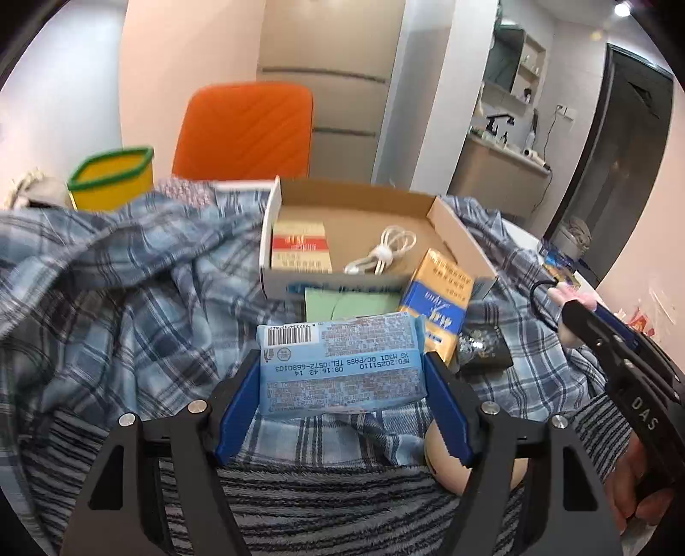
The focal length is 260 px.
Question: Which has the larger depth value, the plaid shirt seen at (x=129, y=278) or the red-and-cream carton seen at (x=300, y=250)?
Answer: The red-and-cream carton.

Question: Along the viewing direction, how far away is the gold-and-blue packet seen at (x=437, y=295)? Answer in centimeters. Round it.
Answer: 20cm.

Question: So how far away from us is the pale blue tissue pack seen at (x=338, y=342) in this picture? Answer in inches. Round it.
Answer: 4in.

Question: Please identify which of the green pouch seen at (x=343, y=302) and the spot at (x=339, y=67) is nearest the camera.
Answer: The green pouch seen at (x=343, y=302).

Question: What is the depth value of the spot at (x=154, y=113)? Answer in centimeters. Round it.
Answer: 97cm.

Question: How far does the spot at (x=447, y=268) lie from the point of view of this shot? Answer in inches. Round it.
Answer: 8in.

